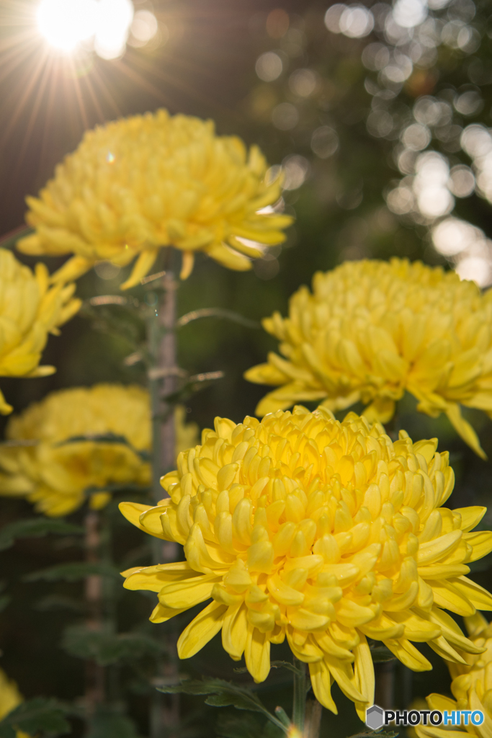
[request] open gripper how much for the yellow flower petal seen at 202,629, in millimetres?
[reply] 10 millimeters
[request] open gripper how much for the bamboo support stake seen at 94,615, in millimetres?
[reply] 10 millimeters
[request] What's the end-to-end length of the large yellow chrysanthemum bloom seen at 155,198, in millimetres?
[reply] 152 millimeters
